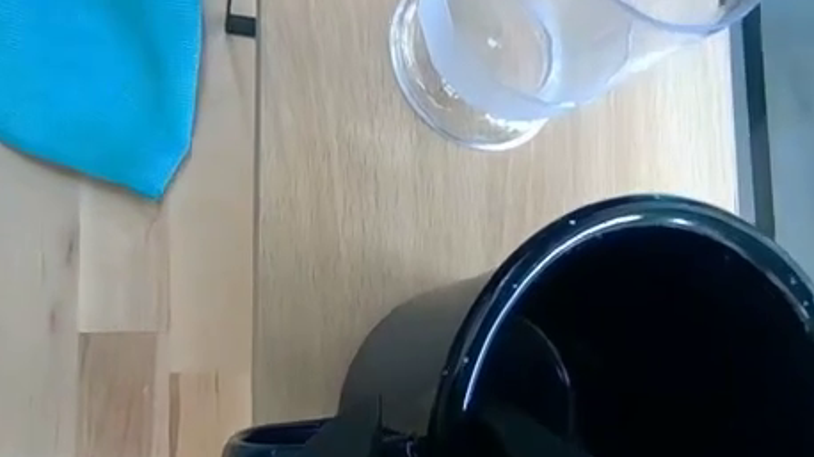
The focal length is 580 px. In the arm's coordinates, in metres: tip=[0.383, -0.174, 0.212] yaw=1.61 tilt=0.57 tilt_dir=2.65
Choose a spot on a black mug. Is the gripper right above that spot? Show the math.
Black mug: at (663, 404)
Where the gripper would land: (429, 413)
Offset right in the image ~ 0.077 m
Offset up in the image ~ 0.001 m
Image right, in the arm's axes = (cos(yaw), sin(yaw)) = (cos(1.61), sin(1.61)) = (-0.039, 0.999)
Image up, in the arm's axes = (-sin(yaw), cos(yaw)) = (-0.999, -0.039)
Move = offset right * image right + offset up * image up = 0.077 * (-0.039, 0.999) + 0.001 * (-0.999, -0.039) = (-0.004, 0.077) m
New position = tip + move = (0.383, -0.174) + (-0.004, 0.077) = (0.379, -0.097) m
Length of the move = sqrt((-0.004)**2 + 0.077**2) = 0.077 m
Lined up (within 0.02 m)? 0.077 >= 0.02, so no
